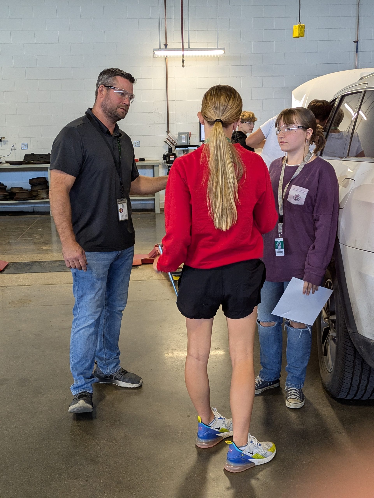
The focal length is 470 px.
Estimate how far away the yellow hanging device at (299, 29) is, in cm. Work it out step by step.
Edges: (298, 23), (298, 37)
Real span ≈ 25.0 cm
Span in pixels = 37 − 23 = 14 px
Depth = focal length × real span / span in pixels = 470 × 25.0 / 14 = 839.3 cm
